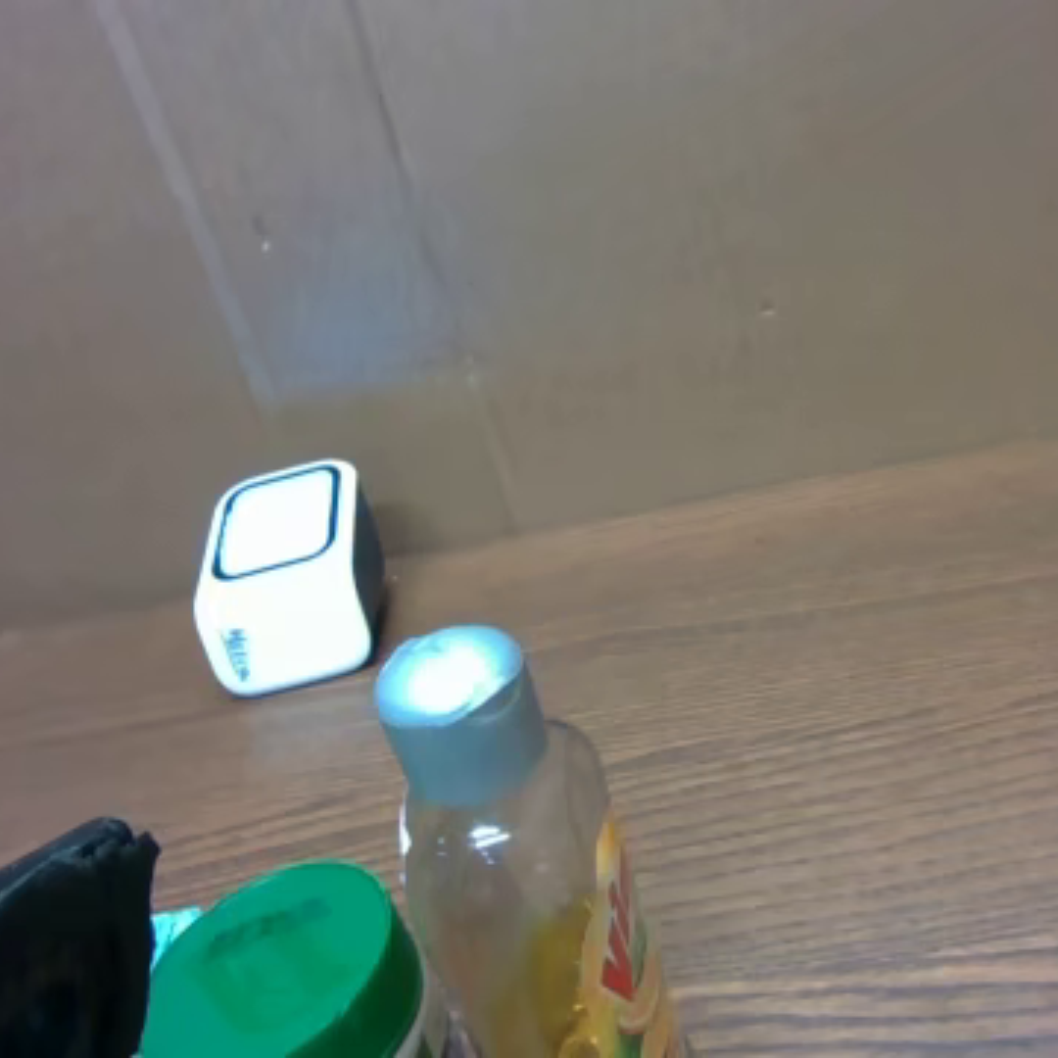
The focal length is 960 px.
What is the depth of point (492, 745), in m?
0.185
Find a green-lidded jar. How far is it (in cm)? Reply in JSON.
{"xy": [292, 980], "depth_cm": 23.2}
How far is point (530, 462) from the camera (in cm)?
64.0
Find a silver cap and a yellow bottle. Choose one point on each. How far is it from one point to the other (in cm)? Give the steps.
Silver cap: at (456, 695), depth ~ 18.4 cm
Yellow bottle: at (521, 880), depth ~ 19.3 cm
Difference in the image plane ~ 4.1 cm
Depth difference = 19.3 - 18.4 = 0.9 cm
Total distance = sqrt(difference in the image plane**2 + depth difference**2) = sqrt(4.1**2 + 0.9**2) = 4.2 cm
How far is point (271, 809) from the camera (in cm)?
43.8
